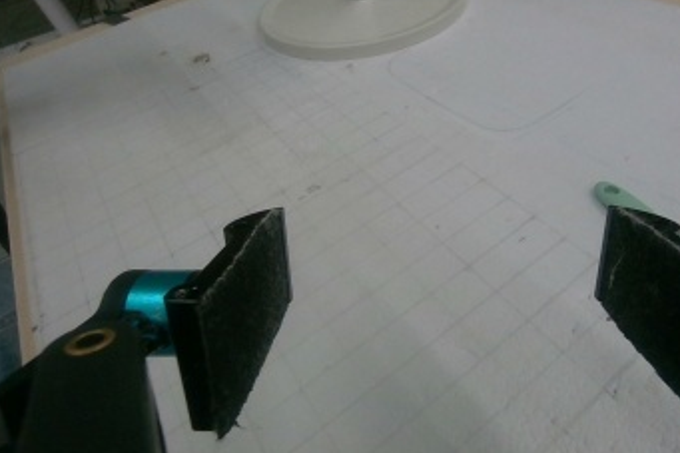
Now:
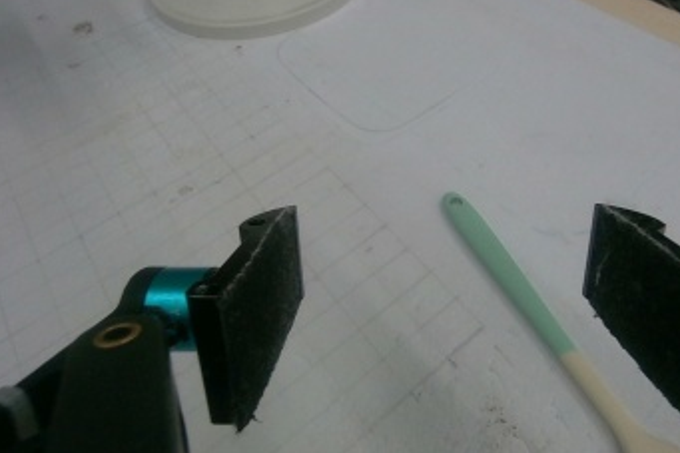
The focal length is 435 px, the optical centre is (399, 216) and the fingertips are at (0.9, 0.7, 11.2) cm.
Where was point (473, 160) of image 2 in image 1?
[617, 153]
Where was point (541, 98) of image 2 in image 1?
[676, 95]
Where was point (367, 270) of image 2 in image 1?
[525, 259]
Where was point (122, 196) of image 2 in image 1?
[250, 195]
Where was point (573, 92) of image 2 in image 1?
out of view
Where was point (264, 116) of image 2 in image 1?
[384, 121]
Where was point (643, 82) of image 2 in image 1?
out of view
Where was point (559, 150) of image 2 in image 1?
out of view
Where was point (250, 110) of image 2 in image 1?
[369, 117]
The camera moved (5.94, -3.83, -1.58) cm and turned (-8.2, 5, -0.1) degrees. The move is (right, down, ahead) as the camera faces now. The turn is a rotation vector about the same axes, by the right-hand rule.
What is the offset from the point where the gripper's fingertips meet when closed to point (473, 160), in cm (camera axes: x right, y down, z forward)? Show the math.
Match in image 1: (617, 153)
Lens distortion: small
Corrected for the turn = (617, 153) rotated by (8.2, -5, 0.1) degrees = (577, 92)
Parallax in x = 577 - 473 = 104 px
Pixels from centre = 577 - 399 = 178 px
Depth = (focal length * move right - pixels from centre * move ahead) / parallax = (435 * 5.94 - 178 * (-1.58)) / 104 = (2583.9 - (-281.24)) / 104 = 2865.14 / 104 = 27.5 cm
Right of the camera = (x - centre x) * depth / focal length = (473 - 399) * 27.5 / 435 = 4.7 cm
Down from the camera = (y - centre y) * depth / focal length = (160 - 216) * 27.5 / 435 = -3.5 cm
From the fingertips = (right, down, depth) - fingertips = (4.7, -3.5, 27.5) - (0.9, 0.7, 11.2) = (3.8, -4.2, 16.3) cm
Is that point where the fingertips would close? no
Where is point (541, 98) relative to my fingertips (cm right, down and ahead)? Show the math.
Match in image 1: (676, 95)
Lens distortion: small
Corrected for the turn = (676, 95) rotated by (8.2, -5, 0.1) degrees = (638, 33)
Parallax in x = 638 - 541 = 97 px
Pixels from centre = 638 - 399 = 239 px
Depth = (focal length * move right - pixels from centre * move ahead) / parallax = (435 * 5.94 - 239 * (-1.58)) / 97 = (2583.9 - (-377.62)) / 97 = 2961.52 / 97 = 30.5 cm
Right of the camera = (x - centre x) * depth / focal length = (541 - 399) * 30.5 / 435 = 10.0 cm
Down from the camera = (y - centre y) * depth / focal length = (98 - 216) * 30.5 / 435 = -8.3 cm
From the fingertips = (right, down, depth) - fingertips = (10.0, -8.3, 30.5) - (0.9, 0.7, 11.2) = (9.1, -9.0, 19.3) cm
Is that point where the fingertips would close? no
